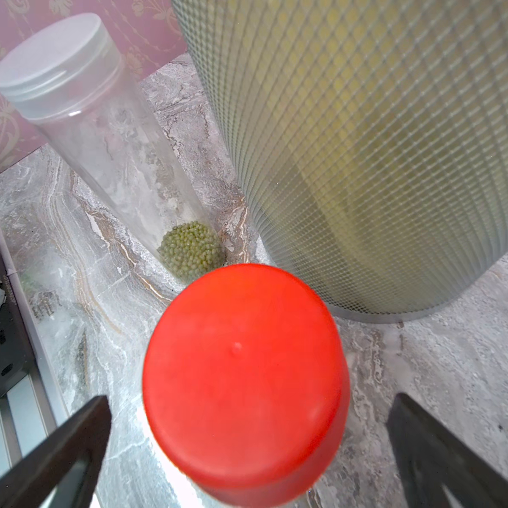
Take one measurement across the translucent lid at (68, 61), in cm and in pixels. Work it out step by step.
True size ≈ 5.2 cm
Opposite edges: (7, 99), (109, 36)
Size in pixels = √((109 − 7)² + (99 − 36)²) = 120 px
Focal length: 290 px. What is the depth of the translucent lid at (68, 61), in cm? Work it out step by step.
Distance from the camera = focal length × true size ÷ size in pixels = 290 × 5.2 ÷ 120 = 12.6 cm
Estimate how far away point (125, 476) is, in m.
0.196
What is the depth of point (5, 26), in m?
0.420
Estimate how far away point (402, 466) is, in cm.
8.4
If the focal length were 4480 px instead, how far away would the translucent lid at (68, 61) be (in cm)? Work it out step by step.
Distance from the camera = focal length × true size ÷ size in pixels = 4480 × 5.2 ÷ 120 = 194.1 cm
